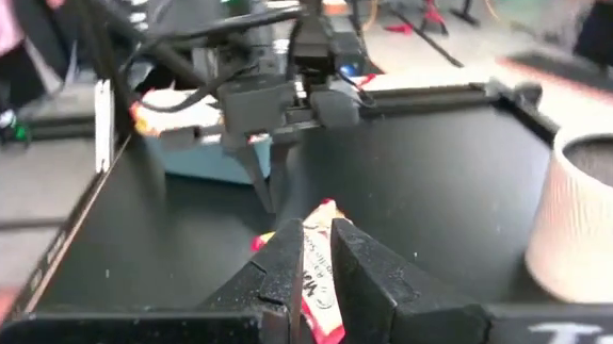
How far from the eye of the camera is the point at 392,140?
1.940 feet

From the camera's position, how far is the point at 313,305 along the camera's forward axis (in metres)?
0.32

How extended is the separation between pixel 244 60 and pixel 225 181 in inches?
9.76

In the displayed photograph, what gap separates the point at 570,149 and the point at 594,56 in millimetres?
3480

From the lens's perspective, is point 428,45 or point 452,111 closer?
point 452,111

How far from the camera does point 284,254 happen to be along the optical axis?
7.9 cm

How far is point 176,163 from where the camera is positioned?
1.611 ft

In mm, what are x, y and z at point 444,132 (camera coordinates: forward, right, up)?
(608, 235, 67)

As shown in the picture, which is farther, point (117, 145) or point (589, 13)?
point (589, 13)

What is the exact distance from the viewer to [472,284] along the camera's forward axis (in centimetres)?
36.2

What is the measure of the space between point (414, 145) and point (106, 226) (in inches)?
18.57

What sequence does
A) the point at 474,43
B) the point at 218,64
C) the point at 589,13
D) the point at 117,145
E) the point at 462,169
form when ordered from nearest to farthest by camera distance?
the point at 218,64
the point at 462,169
the point at 117,145
the point at 589,13
the point at 474,43

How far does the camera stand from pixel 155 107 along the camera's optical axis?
488 millimetres

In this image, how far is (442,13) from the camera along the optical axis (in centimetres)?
428.1

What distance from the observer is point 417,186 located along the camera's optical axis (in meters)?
0.49

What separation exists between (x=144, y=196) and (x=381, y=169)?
1.138 ft

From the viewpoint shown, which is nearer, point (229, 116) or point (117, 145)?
point (229, 116)

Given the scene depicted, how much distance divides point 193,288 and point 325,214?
167mm

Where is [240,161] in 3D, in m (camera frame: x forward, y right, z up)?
(0.322, -0.062, 0.010)

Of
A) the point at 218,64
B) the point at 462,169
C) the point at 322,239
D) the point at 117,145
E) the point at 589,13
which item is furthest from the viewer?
the point at 589,13

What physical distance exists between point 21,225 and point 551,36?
4.21 m

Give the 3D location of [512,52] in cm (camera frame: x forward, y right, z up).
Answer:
(324.3, 186.3, 108.2)

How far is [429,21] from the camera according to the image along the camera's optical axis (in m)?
4.04
